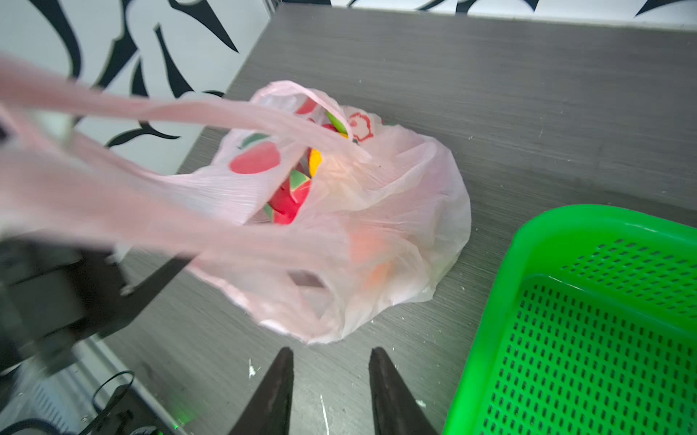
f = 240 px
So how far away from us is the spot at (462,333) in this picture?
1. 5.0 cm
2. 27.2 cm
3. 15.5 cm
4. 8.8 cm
2.
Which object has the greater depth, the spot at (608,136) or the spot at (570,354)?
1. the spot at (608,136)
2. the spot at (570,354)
1.
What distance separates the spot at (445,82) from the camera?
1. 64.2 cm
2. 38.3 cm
2.
